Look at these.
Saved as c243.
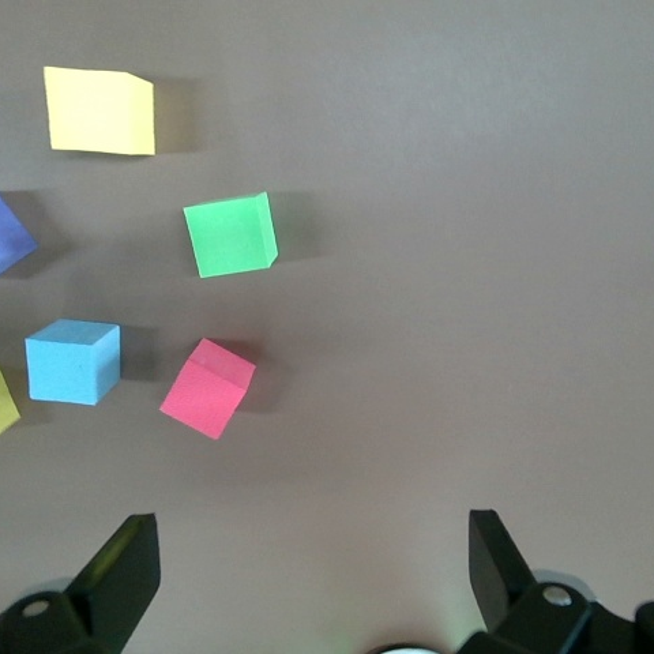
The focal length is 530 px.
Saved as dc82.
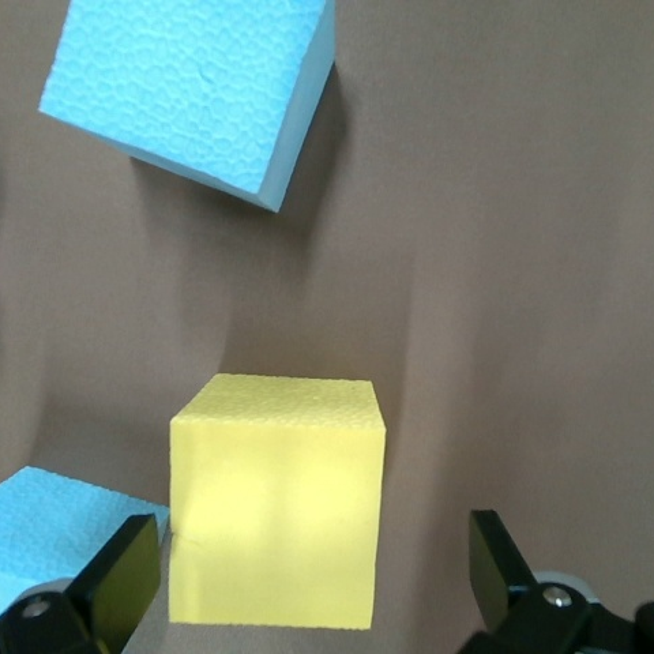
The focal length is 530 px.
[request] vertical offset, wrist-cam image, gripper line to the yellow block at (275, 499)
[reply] Up: 0.015 m
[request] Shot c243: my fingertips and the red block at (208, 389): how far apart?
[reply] 0.337 m
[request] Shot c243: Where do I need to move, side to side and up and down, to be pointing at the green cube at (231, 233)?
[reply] Left: 0.085 m / up: 0.107 m
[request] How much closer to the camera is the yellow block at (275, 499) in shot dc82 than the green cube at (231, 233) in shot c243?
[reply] 0.294 m
